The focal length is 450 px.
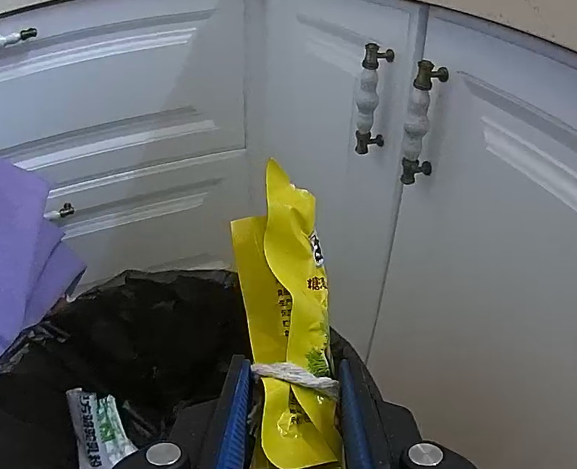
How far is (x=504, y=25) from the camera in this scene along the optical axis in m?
0.265

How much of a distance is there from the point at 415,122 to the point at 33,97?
56.9cm

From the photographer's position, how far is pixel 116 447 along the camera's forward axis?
0.931 ft

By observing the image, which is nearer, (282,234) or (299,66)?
(282,234)

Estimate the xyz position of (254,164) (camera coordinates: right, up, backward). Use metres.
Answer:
(-0.064, 0.130, -0.826)

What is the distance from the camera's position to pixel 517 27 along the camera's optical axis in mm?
240

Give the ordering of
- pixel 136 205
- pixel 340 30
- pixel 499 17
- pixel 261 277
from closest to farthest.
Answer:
pixel 261 277 < pixel 499 17 < pixel 340 30 < pixel 136 205

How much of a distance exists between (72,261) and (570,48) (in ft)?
1.762

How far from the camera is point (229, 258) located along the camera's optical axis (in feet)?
3.072

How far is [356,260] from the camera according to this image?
0.582m

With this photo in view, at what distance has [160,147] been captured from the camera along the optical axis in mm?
741

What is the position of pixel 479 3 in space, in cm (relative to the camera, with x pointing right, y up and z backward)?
(13.0, 16.2, -26.0)

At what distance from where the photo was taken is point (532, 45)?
0.253 meters

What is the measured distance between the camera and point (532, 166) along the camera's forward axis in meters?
0.289

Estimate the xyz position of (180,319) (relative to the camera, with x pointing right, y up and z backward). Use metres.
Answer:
(-0.082, -0.064, -0.329)

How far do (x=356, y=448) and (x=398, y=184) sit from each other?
39.4cm

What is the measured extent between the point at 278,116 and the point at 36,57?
0.402 meters

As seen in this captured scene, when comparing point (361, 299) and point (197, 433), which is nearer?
point (197, 433)

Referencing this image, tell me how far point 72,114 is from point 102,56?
10.6cm

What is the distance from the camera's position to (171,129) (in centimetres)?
72.9

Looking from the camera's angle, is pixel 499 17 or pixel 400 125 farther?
pixel 400 125

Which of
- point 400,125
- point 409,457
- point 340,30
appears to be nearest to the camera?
point 409,457

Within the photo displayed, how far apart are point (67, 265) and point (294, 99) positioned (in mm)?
390
